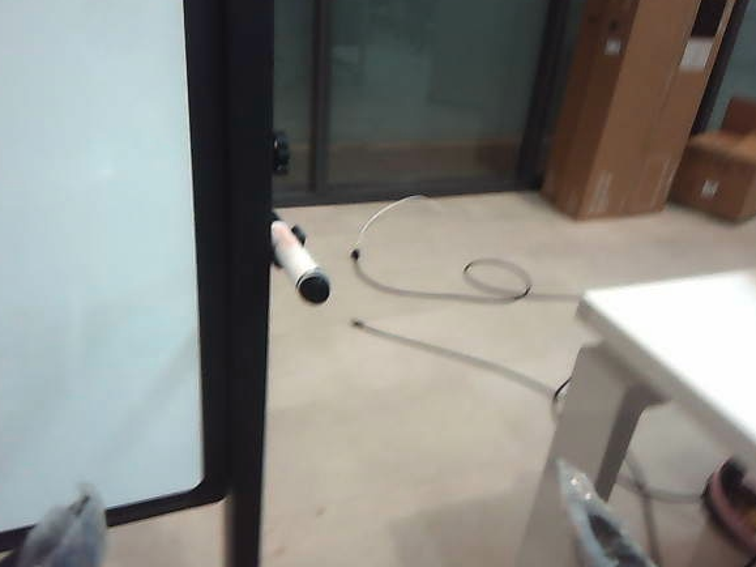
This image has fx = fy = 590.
the whiteboard at <80, 237> left or right of hand: left
the pen at <294, 263> left or right of hand: left
the whiteboard at <80, 237> ahead of fingertips along the gripper's pointing direction: 0.19 m
depth to the pen at <294, 263>: 0.29 m
